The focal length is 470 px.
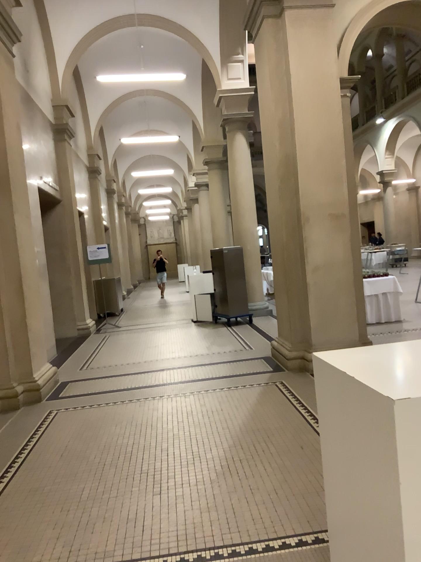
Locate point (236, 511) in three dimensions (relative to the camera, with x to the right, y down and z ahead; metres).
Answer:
(0.14, 1.25, 2.53)

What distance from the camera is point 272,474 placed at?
9.51 ft

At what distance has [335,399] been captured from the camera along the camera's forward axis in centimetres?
154

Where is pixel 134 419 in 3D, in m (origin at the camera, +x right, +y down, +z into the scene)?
(-0.67, 1.22, 4.09)

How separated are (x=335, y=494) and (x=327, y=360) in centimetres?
46

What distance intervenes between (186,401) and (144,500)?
1729 mm

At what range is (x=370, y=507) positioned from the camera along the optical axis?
1.35 metres

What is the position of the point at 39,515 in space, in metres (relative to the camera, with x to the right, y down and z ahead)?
(-0.98, 1.35, 2.68)

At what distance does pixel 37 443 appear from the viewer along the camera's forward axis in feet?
12.4

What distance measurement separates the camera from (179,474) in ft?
9.84

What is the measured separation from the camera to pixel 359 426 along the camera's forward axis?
137cm

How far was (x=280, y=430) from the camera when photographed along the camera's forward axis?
3576 millimetres

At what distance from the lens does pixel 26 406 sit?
4.90 metres

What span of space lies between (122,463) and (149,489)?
1.52ft

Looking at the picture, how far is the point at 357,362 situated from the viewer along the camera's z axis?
153 centimetres
